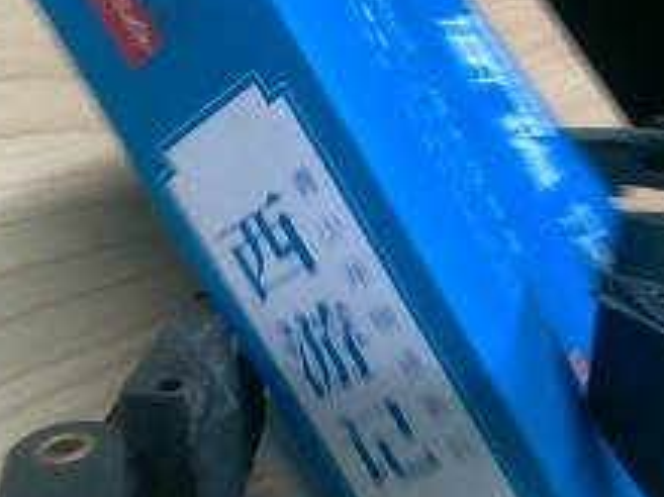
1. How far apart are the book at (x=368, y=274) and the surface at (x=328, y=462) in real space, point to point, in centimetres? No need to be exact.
3 cm
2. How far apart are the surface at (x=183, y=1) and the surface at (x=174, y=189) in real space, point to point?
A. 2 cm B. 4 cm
A.
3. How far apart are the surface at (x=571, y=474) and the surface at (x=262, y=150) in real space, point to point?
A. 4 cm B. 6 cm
B.
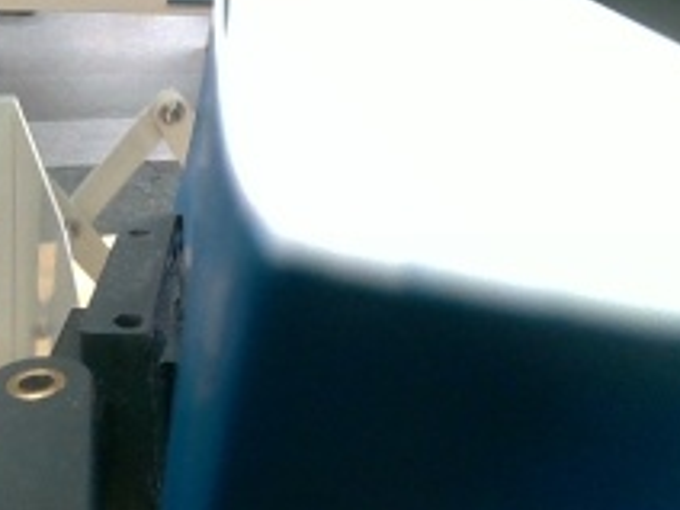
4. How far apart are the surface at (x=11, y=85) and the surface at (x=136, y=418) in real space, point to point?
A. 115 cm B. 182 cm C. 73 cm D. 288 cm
B.
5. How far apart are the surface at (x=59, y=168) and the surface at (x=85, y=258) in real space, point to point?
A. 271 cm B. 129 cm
B.
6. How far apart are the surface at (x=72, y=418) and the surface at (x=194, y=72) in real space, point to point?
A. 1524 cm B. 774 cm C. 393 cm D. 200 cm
D.
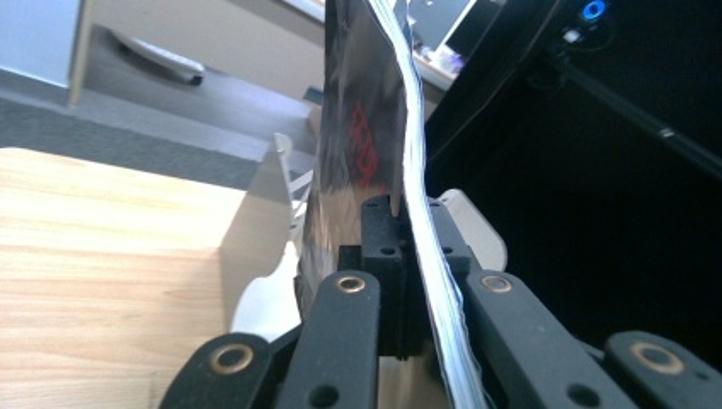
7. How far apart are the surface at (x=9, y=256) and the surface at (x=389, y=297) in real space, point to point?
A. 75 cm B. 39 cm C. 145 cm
B.
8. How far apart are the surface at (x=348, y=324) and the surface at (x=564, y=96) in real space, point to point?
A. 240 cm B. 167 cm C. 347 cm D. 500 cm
B.
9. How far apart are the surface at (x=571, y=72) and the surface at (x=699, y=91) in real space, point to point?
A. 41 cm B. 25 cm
A.
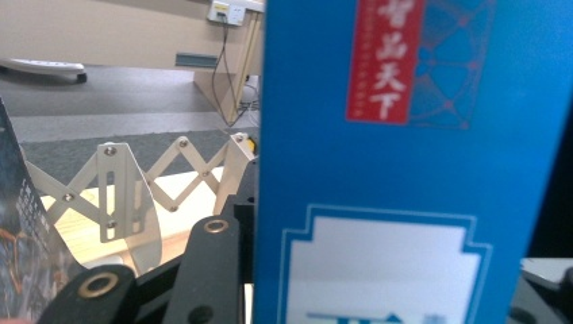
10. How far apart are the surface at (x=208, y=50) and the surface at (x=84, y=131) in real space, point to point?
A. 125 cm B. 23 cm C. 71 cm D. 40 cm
C.
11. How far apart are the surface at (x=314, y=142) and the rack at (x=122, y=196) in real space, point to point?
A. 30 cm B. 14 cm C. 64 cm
A.
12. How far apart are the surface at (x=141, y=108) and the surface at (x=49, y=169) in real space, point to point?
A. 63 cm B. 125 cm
A.
